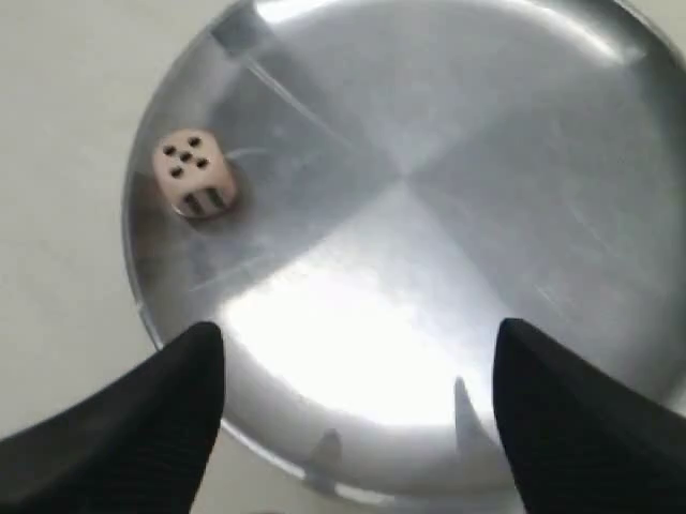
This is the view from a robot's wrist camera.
[request] Give the pixel coordinates of a plate.
[reply] (x=429, y=161)
[request] The spot at pixel (x=464, y=184) is less than 600 mm from camera, true? Write 1 for yes and 0 for no.
[reply] 1
[request] Find the die and give the pixel.
[reply] (x=194, y=172)
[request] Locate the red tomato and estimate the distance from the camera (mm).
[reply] This image doesn't seem to have a red tomato in it.
[request] Which is farther out, the spot at pixel (x=212, y=407) or the spot at pixel (x=621, y=326)? Reply in plain English.
[reply] The farther one is the spot at pixel (x=621, y=326).
